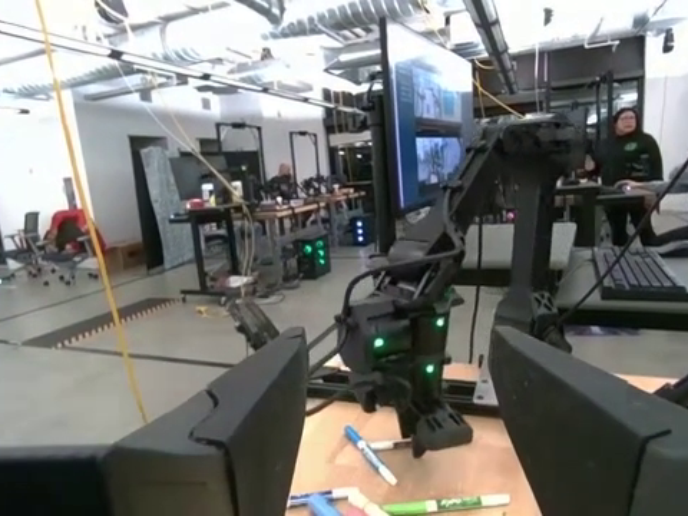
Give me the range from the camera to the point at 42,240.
566.1cm from the camera.
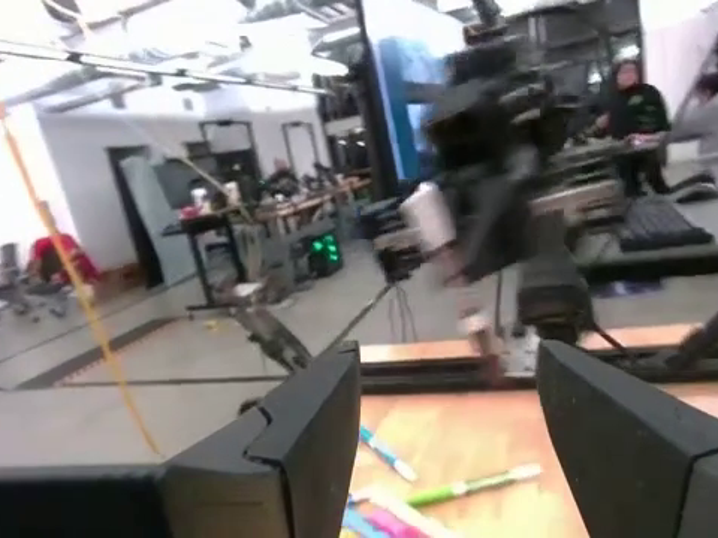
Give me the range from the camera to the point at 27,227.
558.4cm from the camera.
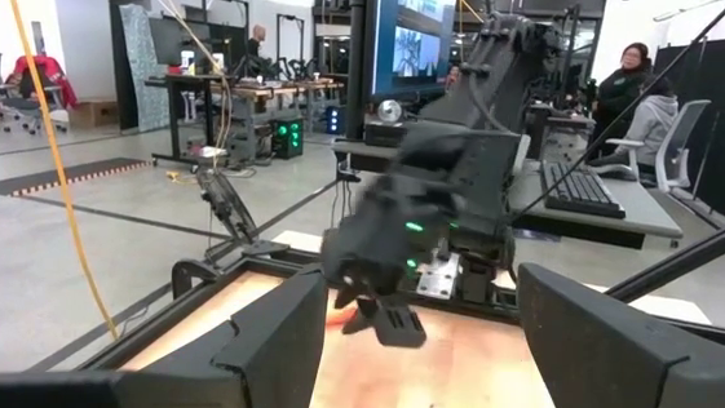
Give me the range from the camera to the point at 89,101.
546.0cm from the camera.
